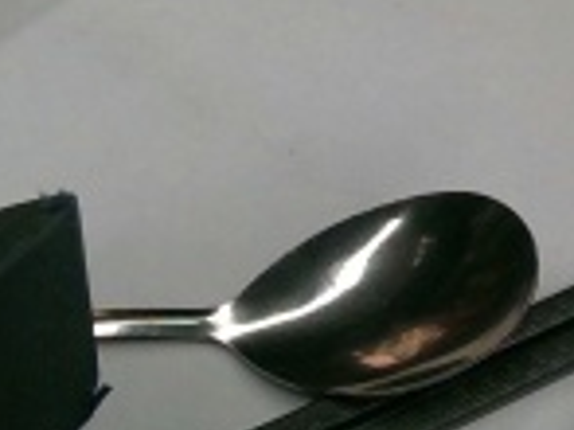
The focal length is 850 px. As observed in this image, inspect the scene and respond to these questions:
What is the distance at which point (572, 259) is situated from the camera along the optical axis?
6.18 inches

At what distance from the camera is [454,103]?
0.180 m

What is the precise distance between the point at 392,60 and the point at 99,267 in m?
0.077

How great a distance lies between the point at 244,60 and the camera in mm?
186

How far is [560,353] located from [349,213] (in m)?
0.047

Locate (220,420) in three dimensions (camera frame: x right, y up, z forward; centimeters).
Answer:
(-1.0, -3.2, 13.9)

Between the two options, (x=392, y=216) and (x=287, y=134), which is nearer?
(x=392, y=216)

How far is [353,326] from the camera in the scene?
138 millimetres

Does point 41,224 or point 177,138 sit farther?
point 177,138

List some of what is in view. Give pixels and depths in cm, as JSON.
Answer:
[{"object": "metal spoon", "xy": [384, 291], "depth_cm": 13.9}]

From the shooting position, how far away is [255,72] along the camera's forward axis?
0.184 m

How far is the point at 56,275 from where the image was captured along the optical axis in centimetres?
8.0

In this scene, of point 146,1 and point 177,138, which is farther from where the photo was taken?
point 146,1

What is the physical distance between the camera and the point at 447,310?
0.134m

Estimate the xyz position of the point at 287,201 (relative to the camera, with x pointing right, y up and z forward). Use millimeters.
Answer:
(1, 3, 164)

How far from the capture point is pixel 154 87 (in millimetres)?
181

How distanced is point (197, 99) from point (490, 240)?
7.2 cm

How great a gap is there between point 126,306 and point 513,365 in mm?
66
